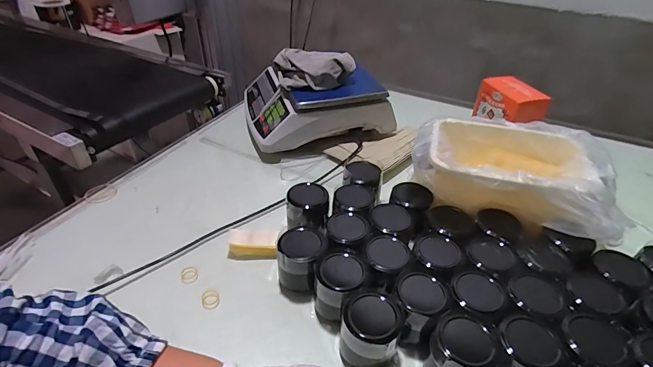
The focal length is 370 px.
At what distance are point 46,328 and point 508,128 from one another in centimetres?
67.5

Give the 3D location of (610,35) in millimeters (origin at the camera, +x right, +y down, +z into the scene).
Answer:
(929, -483, 1200)

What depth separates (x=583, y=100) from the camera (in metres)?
1.34

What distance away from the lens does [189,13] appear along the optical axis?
1.19 metres

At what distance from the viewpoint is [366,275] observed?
44.8 centimetres

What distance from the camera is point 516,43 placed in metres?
1.34

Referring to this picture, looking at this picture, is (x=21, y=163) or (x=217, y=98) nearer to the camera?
(x=217, y=98)

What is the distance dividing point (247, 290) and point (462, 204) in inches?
13.55

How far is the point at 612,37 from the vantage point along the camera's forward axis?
1.20m

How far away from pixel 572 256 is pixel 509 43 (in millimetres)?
1118

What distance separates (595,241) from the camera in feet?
1.65

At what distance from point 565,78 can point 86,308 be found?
1.56 m

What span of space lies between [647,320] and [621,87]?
1168 mm

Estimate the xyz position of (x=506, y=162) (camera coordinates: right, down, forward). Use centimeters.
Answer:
(31.4, -3.7, 63.9)

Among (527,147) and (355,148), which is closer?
(527,147)

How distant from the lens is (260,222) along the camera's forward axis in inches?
24.36

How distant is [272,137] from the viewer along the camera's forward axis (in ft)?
2.42

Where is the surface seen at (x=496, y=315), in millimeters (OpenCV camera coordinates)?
(192, 149, 414)

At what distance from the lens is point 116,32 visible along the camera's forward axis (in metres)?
2.22

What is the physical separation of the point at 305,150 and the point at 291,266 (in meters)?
0.35

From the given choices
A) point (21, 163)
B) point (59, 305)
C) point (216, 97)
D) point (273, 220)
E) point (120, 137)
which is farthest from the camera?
point (21, 163)

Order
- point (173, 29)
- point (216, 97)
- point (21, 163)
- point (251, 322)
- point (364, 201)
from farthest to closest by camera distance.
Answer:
1. point (173, 29)
2. point (21, 163)
3. point (216, 97)
4. point (364, 201)
5. point (251, 322)

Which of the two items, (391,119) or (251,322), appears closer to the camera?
(251,322)
